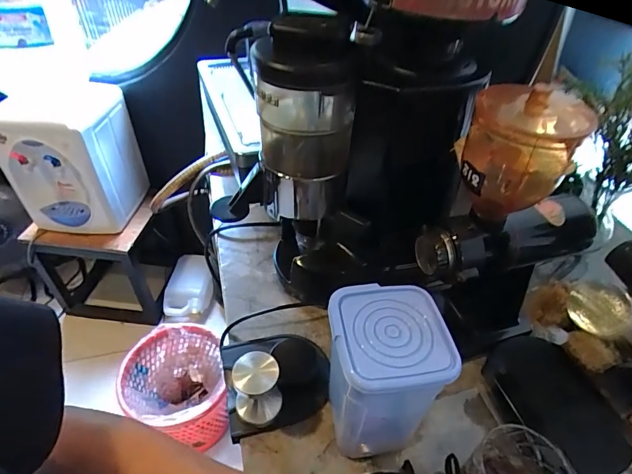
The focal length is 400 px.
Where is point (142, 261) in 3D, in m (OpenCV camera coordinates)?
(-0.826, 0.117, 1.878)

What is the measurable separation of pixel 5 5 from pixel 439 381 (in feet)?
3.80

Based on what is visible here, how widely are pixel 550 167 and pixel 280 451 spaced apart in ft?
1.38

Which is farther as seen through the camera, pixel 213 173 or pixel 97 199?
pixel 97 199

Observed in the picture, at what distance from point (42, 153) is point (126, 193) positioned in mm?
298

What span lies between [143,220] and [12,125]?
1.527 ft

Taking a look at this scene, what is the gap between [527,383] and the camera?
52.4 cm

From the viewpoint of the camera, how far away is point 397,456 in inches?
18.15

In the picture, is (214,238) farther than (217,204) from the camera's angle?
Yes

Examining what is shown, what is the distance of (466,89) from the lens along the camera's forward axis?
425mm

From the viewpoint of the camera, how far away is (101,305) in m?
1.70

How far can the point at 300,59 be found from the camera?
39.1 centimetres

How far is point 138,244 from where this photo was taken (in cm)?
180.2

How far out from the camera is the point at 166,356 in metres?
1.32

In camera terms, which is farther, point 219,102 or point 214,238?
point 219,102

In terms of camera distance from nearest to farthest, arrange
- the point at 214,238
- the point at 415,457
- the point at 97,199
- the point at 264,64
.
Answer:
the point at 264,64, the point at 415,457, the point at 214,238, the point at 97,199

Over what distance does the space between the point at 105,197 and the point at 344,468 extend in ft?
3.71

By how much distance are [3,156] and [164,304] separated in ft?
2.52

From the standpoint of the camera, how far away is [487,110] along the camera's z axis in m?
0.39

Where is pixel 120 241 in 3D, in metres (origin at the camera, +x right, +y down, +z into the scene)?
(-0.685, 0.015, 1.386)

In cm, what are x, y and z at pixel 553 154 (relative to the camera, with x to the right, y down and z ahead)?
(21.0, -7.3, 35.0)

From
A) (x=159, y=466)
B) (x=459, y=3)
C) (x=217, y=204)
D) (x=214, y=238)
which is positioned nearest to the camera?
(x=159, y=466)

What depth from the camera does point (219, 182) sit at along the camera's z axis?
91.1 centimetres
